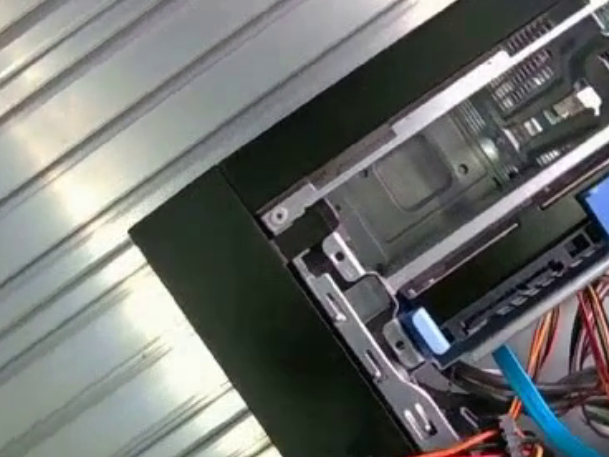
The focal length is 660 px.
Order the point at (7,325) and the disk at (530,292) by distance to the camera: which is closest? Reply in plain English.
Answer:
From the camera's viewpoint, the closer of the point at (7,325) and the disk at (530,292) is the disk at (530,292).
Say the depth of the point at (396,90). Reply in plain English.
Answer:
Along the camera's viewing axis, the point at (396,90) is 206 mm out.
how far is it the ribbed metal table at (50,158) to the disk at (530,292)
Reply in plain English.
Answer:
The ribbed metal table at (50,158) and the disk at (530,292) sit about 289 mm from each other.
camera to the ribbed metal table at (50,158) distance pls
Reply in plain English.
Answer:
The distance between the camera and the ribbed metal table at (50,158) comes out to 392 mm.
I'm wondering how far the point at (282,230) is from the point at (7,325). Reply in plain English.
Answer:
The point at (7,325) and the point at (282,230) sit about 251 mm from each other.
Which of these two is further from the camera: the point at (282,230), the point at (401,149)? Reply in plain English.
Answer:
Seen from the camera, of the point at (282,230) and the point at (401,149) the further one is the point at (401,149).
